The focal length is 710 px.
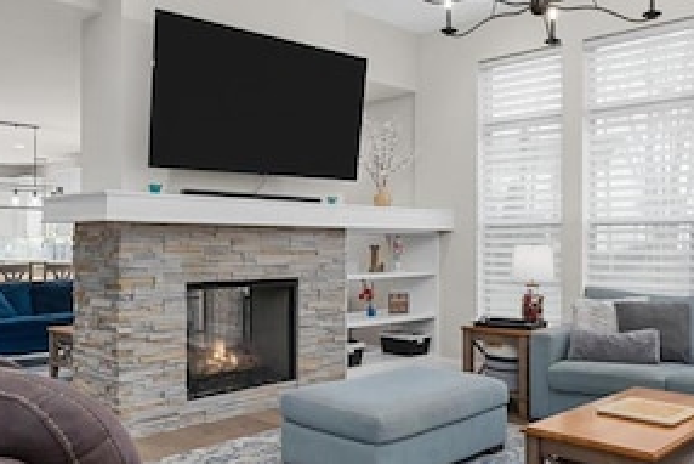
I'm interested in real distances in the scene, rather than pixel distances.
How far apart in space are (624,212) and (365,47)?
2.62m

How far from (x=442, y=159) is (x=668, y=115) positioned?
2.08 meters

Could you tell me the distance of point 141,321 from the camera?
4461 mm

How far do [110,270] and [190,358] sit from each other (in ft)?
2.69

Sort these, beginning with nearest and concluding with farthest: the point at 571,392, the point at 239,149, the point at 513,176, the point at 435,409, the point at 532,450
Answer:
the point at 532,450
the point at 435,409
the point at 571,392
the point at 239,149
the point at 513,176

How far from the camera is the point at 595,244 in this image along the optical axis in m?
5.21

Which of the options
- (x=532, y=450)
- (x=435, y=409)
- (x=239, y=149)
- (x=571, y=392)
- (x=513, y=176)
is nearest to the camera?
(x=532, y=450)

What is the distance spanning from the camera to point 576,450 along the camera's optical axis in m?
2.61

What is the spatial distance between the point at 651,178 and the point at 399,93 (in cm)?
263

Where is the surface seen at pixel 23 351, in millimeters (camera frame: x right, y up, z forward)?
(-3216, -1213, 7618)

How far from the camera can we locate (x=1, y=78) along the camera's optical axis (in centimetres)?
701

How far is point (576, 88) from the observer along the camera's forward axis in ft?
17.4

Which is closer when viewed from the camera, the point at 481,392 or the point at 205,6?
the point at 481,392

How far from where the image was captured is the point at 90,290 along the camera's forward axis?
4601mm

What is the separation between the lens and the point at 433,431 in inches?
133

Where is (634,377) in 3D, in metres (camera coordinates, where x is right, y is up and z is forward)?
(1.63, -0.82, 3.80)

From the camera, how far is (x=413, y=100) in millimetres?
6615

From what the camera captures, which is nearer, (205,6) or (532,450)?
(532,450)

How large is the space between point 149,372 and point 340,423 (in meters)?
1.67

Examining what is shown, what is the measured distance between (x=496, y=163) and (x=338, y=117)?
1.46 meters

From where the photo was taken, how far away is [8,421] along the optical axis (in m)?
0.96

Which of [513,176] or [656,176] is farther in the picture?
[513,176]

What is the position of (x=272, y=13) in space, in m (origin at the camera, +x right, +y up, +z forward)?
(-0.49, 1.54, 5.15)
